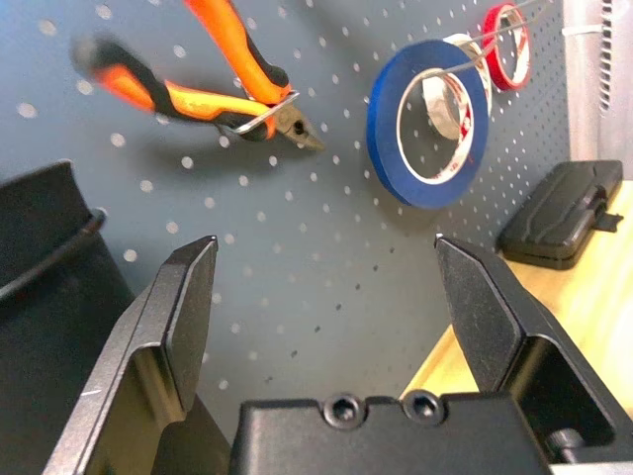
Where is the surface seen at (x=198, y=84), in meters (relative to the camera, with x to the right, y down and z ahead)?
(-0.051, -0.068, 0.169)

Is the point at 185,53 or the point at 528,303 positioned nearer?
the point at 528,303

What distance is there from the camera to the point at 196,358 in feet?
0.333

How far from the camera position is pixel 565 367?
0.242 ft

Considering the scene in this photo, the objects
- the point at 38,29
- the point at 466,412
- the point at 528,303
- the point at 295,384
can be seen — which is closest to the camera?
the point at 466,412

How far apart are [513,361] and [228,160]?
0.527ft

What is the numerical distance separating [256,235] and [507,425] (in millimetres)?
175

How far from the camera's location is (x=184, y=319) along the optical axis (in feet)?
0.295

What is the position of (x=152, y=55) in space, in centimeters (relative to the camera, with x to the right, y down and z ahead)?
(-6.7, -7.6, 16.0)

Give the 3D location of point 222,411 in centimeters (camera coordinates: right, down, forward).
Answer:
(-5.2, 9.5, 21.6)

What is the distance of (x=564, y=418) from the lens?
7.5 centimetres

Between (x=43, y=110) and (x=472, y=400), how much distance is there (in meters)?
0.166

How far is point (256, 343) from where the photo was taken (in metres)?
0.229

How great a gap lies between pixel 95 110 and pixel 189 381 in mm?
118

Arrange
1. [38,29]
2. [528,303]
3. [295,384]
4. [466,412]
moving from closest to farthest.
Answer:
1. [466,412]
2. [528,303]
3. [38,29]
4. [295,384]

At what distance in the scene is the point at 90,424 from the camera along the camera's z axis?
62 mm

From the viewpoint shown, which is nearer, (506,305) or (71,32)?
(506,305)

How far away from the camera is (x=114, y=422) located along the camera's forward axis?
66 mm

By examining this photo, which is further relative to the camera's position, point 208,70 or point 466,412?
point 208,70

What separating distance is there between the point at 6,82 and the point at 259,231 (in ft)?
0.410

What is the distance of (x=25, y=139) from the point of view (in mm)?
140

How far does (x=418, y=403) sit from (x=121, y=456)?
0.173 ft

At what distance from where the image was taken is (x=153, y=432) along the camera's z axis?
0.276 ft
